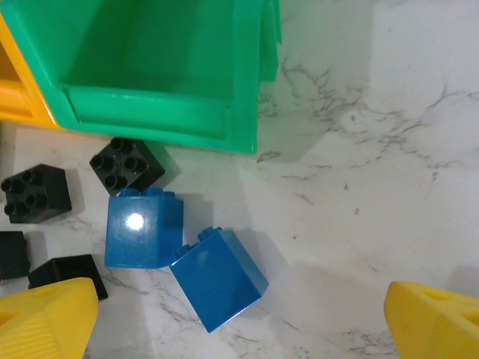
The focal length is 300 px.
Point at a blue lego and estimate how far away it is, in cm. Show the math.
Pixel: (220, 280)
Endpoints: (195, 244), (241, 311)
Apparent size = sqrt((241 - 195)^2 + (311 - 244)^2) = 81 px
Real size: about 3.9 cm
Distance from the camera = focal length * real size / apparent size = 300 * 3.9 / 81 = 14.4 cm
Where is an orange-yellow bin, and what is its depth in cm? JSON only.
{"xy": [24, 105], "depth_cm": 17.5}
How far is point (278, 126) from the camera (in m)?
0.18
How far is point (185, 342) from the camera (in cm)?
17.2
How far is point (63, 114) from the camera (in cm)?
16.7
